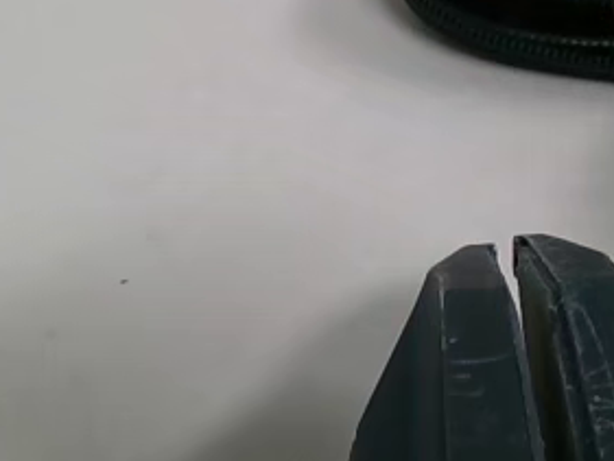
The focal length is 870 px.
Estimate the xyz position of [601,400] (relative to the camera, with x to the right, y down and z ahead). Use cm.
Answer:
(2.3, 1.3, 6.5)

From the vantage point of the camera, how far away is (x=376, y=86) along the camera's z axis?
6.28 inches

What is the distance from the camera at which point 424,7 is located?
170 millimetres

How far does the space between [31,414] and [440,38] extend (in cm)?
10.1

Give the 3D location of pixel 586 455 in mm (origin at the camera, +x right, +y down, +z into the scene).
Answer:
(20, 17, 62)

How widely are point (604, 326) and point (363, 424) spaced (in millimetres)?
22

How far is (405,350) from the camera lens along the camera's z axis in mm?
76

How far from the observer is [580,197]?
0.466 ft

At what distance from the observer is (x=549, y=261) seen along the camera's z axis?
82 mm

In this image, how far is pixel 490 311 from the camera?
0.074 m

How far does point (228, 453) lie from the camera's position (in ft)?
0.380

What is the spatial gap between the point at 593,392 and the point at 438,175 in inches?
3.25

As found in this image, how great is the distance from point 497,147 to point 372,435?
0.292 feet

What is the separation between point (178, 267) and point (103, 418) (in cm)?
2.5

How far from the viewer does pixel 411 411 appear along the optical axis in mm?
67

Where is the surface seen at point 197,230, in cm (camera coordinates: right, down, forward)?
(-1.7, 0.0, 14.1)

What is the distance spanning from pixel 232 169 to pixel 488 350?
8.5 cm

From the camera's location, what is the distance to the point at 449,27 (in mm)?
166
